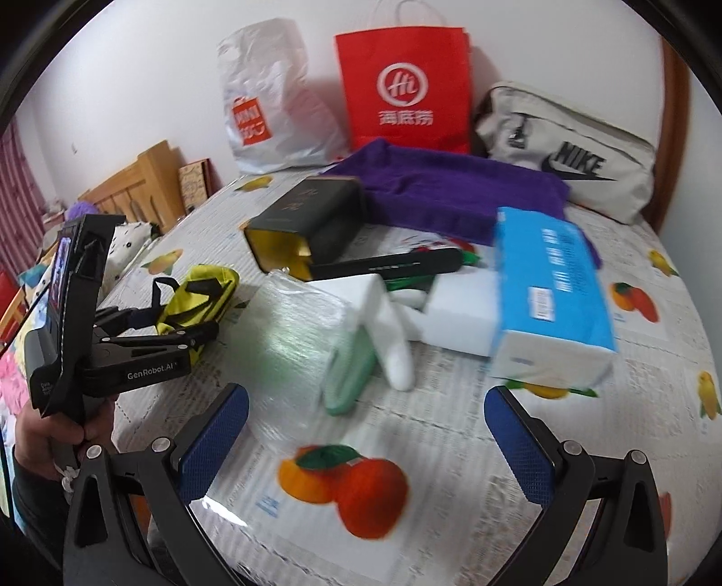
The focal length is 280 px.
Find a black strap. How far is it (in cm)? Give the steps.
Position in the image: (393, 266)
Endpoints: (311, 275), (463, 259)
Apparent span = sqrt((463 - 311)^2 + (275 - 259)^2) = 153 px
Physical span ≈ 13.1 cm
Depth = focal length * physical span / apparent span = 280 * 13.1 / 153 = 24.0 cm
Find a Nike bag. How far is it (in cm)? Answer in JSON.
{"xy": [569, 153], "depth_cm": 30.5}
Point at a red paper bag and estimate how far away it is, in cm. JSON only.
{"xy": [406, 86], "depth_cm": 36.4}
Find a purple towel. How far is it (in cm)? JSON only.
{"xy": [451, 194], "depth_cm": 36.4}
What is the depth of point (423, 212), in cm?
29.1
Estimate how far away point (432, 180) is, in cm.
39.9
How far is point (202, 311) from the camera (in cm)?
22.9
